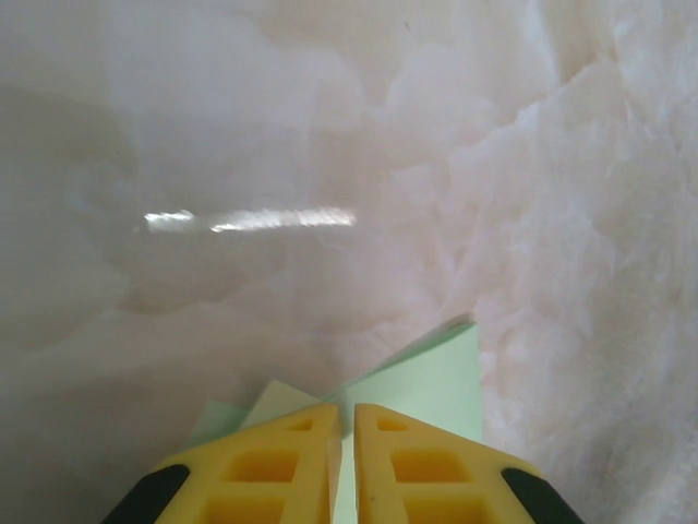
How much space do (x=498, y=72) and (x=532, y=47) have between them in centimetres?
1.5

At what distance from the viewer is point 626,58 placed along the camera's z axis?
138 millimetres

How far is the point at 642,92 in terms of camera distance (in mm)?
148

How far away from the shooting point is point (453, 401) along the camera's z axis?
119mm

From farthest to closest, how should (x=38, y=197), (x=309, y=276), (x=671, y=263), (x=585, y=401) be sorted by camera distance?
(x=671, y=263) > (x=585, y=401) > (x=309, y=276) > (x=38, y=197)

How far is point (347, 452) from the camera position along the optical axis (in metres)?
0.10

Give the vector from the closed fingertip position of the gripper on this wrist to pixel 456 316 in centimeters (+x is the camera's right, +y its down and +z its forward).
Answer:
(2.9, -2.1, 1.9)

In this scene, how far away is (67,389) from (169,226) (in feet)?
0.10

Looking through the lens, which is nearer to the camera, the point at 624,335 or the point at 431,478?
the point at 431,478

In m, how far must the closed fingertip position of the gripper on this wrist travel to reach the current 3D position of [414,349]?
0.03

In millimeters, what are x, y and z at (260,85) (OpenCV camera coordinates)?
(-14, -31, 73)

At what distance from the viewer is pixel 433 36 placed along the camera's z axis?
0.09m

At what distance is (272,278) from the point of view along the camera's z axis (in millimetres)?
81

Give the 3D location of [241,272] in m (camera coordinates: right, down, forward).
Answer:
(-0.018, 0.001, 0.078)

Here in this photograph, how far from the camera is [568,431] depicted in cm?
16.2

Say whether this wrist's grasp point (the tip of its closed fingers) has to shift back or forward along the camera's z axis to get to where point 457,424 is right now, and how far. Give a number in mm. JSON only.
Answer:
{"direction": "forward", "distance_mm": 28}

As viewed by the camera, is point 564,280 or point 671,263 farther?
point 671,263

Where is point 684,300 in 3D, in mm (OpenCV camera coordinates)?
(167, 17, 207)

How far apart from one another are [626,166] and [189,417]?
0.16 m

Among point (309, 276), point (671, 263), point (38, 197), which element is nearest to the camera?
point (38, 197)

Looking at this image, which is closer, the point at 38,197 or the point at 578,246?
the point at 38,197

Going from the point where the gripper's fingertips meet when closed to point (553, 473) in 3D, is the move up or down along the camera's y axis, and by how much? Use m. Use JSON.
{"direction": "down", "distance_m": 0.044}

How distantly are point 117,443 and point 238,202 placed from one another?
45 mm

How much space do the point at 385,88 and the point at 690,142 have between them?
0.544 ft

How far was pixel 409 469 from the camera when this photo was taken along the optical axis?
71mm

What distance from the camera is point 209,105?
0.228ft

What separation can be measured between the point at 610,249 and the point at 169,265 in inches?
5.97
